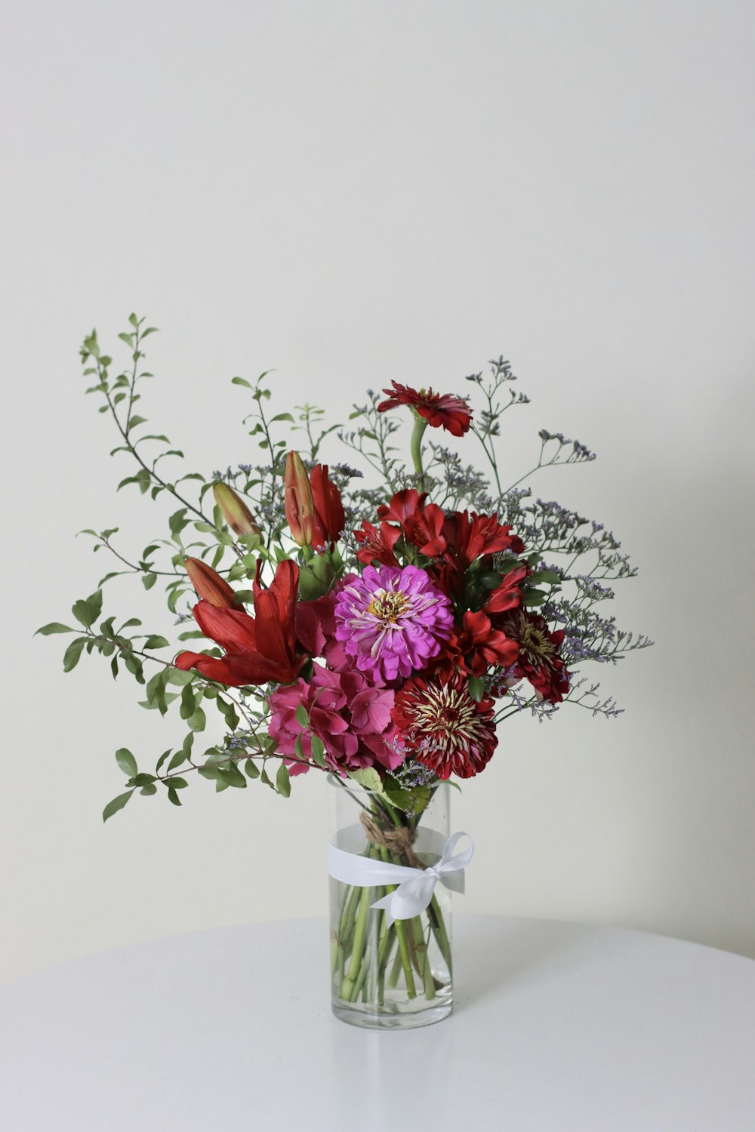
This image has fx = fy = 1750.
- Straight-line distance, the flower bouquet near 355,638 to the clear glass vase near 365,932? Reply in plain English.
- Somewhere around 28 cm.
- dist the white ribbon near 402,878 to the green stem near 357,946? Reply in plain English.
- Looks like 8 cm.
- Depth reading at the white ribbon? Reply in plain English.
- Maybe 137 cm.
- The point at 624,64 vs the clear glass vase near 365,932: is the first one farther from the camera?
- yep
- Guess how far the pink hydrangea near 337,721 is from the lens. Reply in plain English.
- It's 127 cm away.
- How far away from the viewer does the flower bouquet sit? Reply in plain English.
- Around 125 cm.
